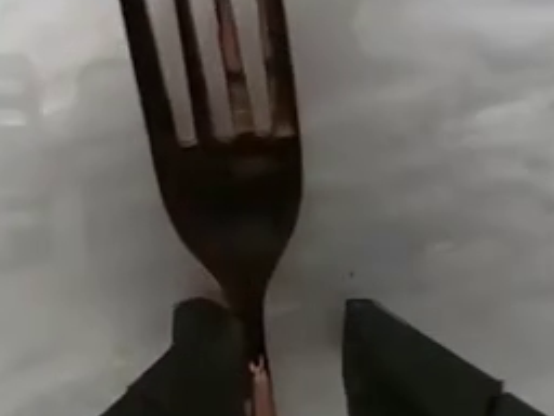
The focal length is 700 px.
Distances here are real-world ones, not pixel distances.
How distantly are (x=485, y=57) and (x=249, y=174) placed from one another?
0.108ft

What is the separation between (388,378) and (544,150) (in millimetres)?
37

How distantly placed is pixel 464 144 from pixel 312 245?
0.94 inches

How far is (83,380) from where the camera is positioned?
9.8cm

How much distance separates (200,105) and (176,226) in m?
0.016

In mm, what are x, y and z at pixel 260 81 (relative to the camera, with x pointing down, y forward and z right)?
(-15, 85, -2)

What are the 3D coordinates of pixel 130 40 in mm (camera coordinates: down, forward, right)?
(-20, 82, -17)

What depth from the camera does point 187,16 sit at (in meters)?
0.081

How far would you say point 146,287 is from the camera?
0.304 feet

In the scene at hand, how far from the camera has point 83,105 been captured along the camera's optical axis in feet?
0.276

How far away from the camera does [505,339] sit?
0.104 metres

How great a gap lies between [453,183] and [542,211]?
0.014 meters

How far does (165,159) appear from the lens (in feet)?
0.285

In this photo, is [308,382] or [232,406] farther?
[308,382]

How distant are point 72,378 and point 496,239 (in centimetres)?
6.2

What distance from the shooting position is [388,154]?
3.61 inches

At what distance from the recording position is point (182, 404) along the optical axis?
71 millimetres

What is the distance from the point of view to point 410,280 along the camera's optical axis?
99 mm

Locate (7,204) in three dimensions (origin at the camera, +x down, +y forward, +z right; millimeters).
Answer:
(0, 87, -34)
